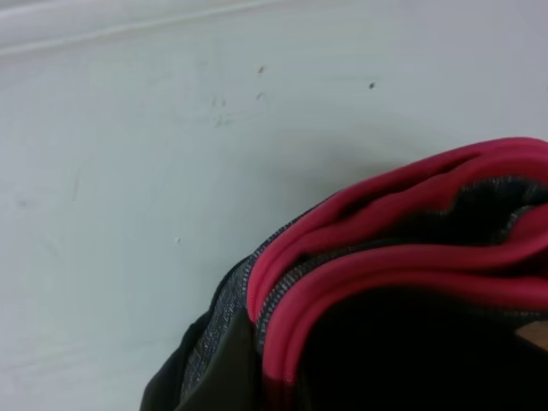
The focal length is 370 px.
Q: More than 10 centimetres between the camera and pixel (39,363)? Reply YES or NO.
A: YES
Q: Find which of pixel (450,88) and pixel (110,265) lies farther from the camera. Tell me briefly.
A: Pixel (110,265) is the farther one.
Q: the depth at pixel (106,276)? Roughly is fine. Tell me briefly.
A: Depth: 21 centimetres.
Q: Does pixel (163,86) lie farther from the camera than pixel (45,292)? Reply YES or NO.
A: NO
Q: What's the depth of pixel (279,113) in this frame? Roughly is fine. Tell me briefly.
A: Roughly 17 centimetres.
Q: What's the as-the-crow-flies distance from pixel (110,265) to pixel (450,88)? Roughly is fine. Tell me briefly.
A: 20 centimetres
